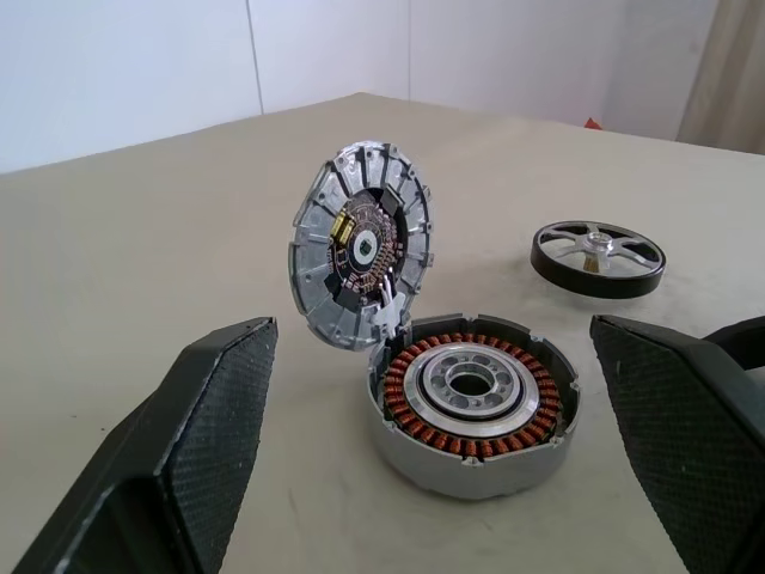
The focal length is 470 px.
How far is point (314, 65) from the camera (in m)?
0.775
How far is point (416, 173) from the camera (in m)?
0.225
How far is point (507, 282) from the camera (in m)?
0.322
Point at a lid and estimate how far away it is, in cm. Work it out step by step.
Location: (360, 250)
Edge pixels: (360, 142), (360, 348)
Span in the image = 348 - 142 = 206 px
Real span ≈ 8.7 cm
Distance from the camera = focal length × real span / span in the image = 470 × 8.7 / 206 = 19.8 cm
